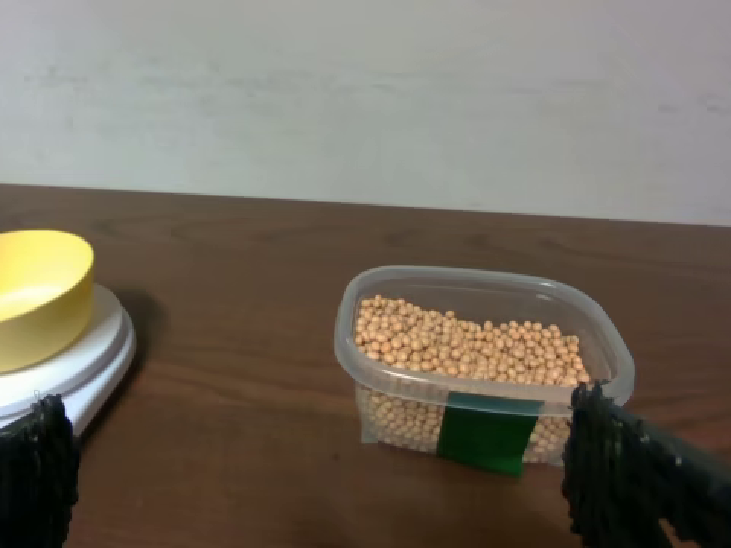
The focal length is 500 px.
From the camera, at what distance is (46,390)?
10.75 inches

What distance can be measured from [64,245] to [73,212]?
0.292 meters

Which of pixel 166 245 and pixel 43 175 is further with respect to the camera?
pixel 43 175

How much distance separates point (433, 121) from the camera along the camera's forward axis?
0.569 meters

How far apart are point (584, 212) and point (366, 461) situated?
1.510 ft

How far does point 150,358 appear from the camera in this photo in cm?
35.6

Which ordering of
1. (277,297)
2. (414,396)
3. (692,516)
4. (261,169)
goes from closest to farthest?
1. (692,516)
2. (414,396)
3. (277,297)
4. (261,169)

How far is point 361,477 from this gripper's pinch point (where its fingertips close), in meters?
0.204

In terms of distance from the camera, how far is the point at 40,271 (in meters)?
0.334

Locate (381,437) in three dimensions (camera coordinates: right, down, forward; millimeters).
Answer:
(9, 98, 298)

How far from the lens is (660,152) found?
1.914 feet

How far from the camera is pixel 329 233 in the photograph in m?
0.542

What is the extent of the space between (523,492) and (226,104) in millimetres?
495

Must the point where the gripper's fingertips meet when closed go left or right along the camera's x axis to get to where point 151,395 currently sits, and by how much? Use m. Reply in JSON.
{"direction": "left", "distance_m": 0.136}

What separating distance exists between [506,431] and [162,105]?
52.0cm

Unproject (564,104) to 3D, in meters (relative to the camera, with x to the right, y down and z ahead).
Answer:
(0.213, -0.184, 0.557)

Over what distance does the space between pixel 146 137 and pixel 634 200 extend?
23.28 inches

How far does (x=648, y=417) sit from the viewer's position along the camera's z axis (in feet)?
1.088

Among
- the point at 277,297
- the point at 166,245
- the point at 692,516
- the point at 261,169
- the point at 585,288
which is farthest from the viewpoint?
the point at 261,169

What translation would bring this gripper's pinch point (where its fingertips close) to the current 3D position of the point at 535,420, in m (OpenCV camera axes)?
(0.095, 0.040, 0.165)

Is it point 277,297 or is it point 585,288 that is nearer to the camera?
point 277,297

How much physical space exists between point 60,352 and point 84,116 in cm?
40.5

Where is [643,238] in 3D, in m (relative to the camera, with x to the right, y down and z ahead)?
(0.294, -0.038, 0.558)

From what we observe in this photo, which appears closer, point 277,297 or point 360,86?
point 277,297

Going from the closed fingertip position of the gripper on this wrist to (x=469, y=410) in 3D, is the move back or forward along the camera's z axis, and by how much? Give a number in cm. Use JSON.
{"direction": "forward", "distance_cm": 15.6}

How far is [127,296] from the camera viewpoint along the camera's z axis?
1.399ft

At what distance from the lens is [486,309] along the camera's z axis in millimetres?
334
